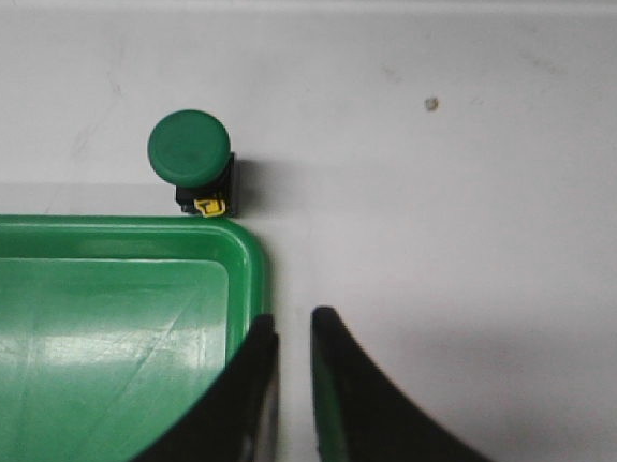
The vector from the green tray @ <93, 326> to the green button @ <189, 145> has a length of 5 inches.
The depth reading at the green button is 10 inches.
